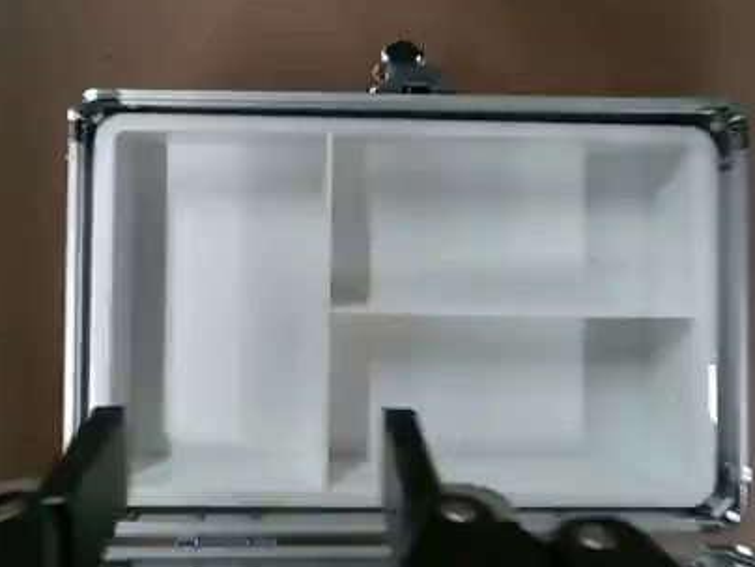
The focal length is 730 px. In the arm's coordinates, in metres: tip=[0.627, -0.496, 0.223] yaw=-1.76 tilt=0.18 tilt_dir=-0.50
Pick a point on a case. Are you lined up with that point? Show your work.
Case: at (518, 268)
Where the gripper would land: (261, 341)
Offset right in the image ≈ 0.106 m
Offset up in the image ≈ 0.030 m
Image right, in the arm's axes = (cos(yaw), sin(yaw)) = (cos(-1.76), sin(-1.76)) = (-0.188, -0.982)
Image up, in the arm's axes = (-sin(yaw), cos(yaw)) = (0.982, -0.188)
Move = offset right × image right + offset up × image up = 0.106 × (-0.188, -0.982) + 0.030 × (0.982, -0.188) = (0.010, -0.110) m
Goal = tip + move = (0.627, -0.496) + (0.010, -0.110) = (0.637, -0.606) m
Length of the move = √(0.010² + (-0.110)²) = 0.110 m
Lined up (within 0.02 m)? 0.110 ≥ 0.02, so no
